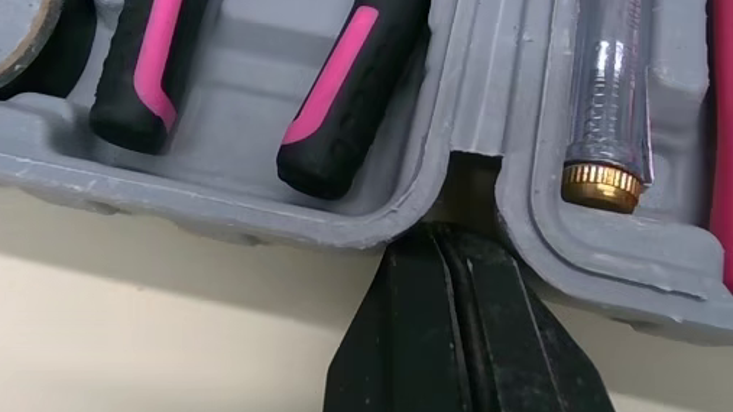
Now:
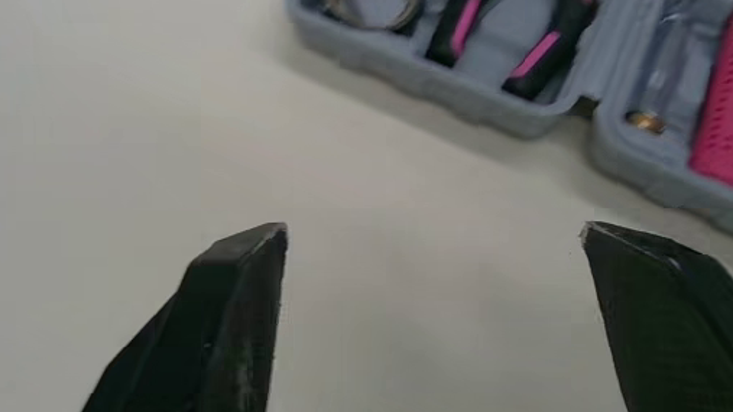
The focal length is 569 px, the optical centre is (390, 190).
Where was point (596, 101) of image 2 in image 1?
[493, 159]
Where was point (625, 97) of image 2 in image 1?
[553, 133]
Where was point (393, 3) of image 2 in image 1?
[11, 9]
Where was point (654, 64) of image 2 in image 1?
[597, 25]
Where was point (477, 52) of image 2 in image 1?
[226, 69]
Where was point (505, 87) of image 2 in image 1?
[280, 166]
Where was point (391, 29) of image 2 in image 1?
[1, 83]
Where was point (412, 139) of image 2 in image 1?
[117, 319]
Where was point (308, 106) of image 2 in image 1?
out of view
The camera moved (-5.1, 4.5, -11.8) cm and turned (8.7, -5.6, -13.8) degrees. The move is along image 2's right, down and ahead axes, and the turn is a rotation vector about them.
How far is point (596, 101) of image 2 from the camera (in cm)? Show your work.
Match in image 1: (493, 159)
Lens distortion: small
Without the rotation = (493, 159) rotated by (-8.7, 5.6, 13.8) degrees = (546, 278)
Parallax in y = 278 − 101 = 177 px
Pixels from centre = 278 − 190 = 88 px
Depth = (focal length × move down − pixels from centre × move ahead) ÷ parallax = (569 × 4.5 − 88 × (-11.8)) ÷ 177 = (2560.5 − (-1038.4)) ÷ 177 = 3598.9 ÷ 177 = 20.3 cm
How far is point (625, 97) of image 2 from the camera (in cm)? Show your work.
Match in image 1: (553, 133)
Lens distortion: small
Without the rotation = (553, 133) rotated by (-8.7, 5.6, 13.8) degrees = (614, 267)
Parallax in y = 267 − 97 = 170 px
Pixels from centre = 267 − 190 = 77 px
Depth = (focal length × move down − pixels from centre × move ahead) ÷ parallax = (569 × 4.5 − 77 × (-11.8)) ÷ 170 = (2560.5 − (-908.6)) ÷ 170 = 3469.1 ÷ 170 = 20.4 cm
